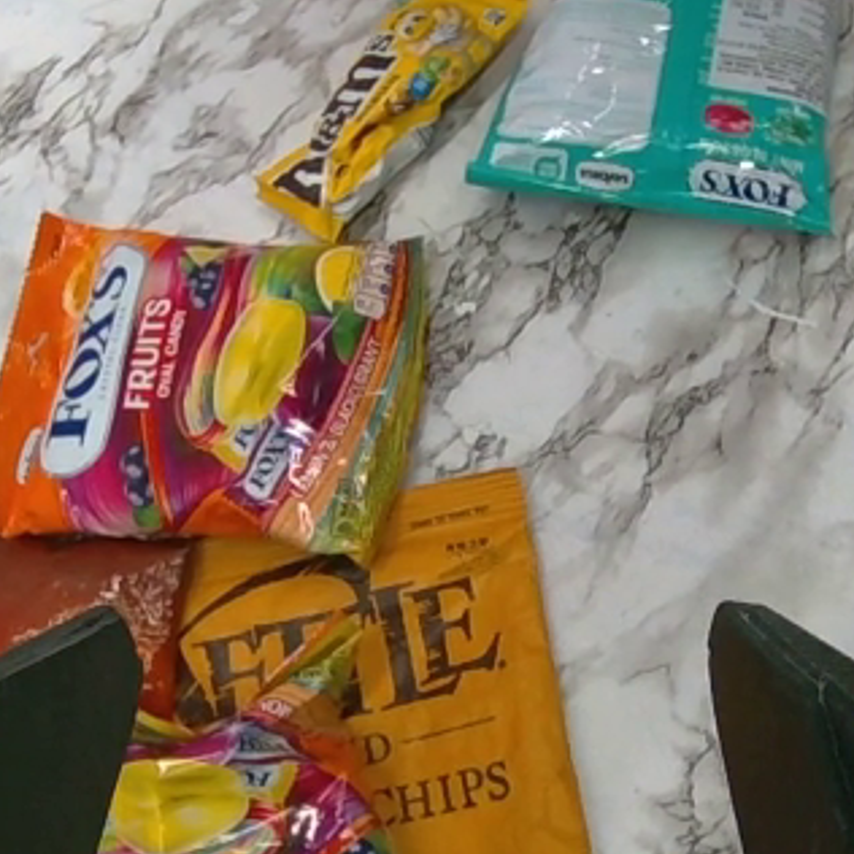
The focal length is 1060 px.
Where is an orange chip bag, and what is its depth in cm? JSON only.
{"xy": [195, 387], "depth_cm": 38.6}
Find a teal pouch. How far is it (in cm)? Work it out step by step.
Location: (674, 77)
Endpoints: (546, 14), (834, 56)
Span in pixels = √((834 − 546)² + (56 − 14)²) = 291 px
True span ≈ 11.1 cm
Distance = focal length × true span ÷ span in pixels = 1060 × 11.1 ÷ 291 = 40.4 cm
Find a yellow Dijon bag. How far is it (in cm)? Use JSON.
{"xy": [452, 706], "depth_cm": 37.5}
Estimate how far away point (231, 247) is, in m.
0.41
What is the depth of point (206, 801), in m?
0.32
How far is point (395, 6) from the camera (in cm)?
46.0
